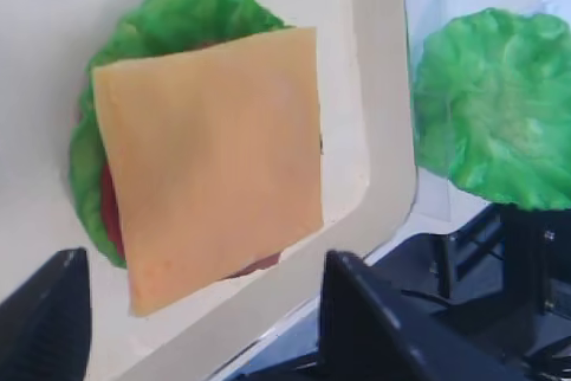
Q1. How far must I push the gripper forward so the fingertips line up with the cheese at (x=214, y=160) in inches? Return JSON.
A1. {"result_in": 3.2}

